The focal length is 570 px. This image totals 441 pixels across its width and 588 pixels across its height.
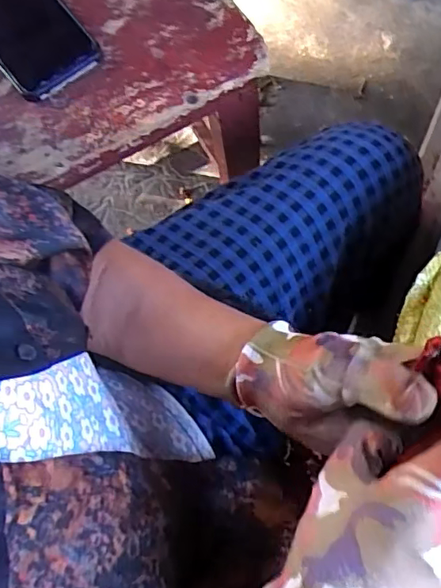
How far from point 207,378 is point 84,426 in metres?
0.076

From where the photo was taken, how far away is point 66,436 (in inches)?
11.76

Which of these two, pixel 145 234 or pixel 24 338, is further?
pixel 145 234

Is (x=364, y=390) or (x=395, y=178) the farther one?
(x=395, y=178)

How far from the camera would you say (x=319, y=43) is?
1093 millimetres

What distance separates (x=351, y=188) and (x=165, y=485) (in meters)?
0.263

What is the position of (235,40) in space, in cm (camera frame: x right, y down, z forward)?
(1.4, -22.4, 49.9)

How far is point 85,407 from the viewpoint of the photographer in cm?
32.1

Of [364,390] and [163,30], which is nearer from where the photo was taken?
[364,390]

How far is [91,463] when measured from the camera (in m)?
0.296

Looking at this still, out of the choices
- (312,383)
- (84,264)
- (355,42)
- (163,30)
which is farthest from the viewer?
(355,42)

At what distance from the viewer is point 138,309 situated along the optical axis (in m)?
0.368

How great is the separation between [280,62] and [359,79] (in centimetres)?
16.0

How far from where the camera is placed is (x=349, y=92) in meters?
1.091

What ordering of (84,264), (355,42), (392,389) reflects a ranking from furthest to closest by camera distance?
(355,42) → (84,264) → (392,389)

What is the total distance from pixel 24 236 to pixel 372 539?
24.2 cm

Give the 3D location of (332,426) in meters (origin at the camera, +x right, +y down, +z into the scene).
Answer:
(0.059, 0.070, 0.299)

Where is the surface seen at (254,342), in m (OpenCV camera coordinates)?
(0.019, 0.027, 0.317)

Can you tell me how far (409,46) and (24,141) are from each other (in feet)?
2.982

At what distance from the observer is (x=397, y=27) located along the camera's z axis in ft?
3.711

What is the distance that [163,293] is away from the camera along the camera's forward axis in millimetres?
371

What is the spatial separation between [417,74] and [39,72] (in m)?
0.842

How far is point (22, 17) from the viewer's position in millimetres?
490
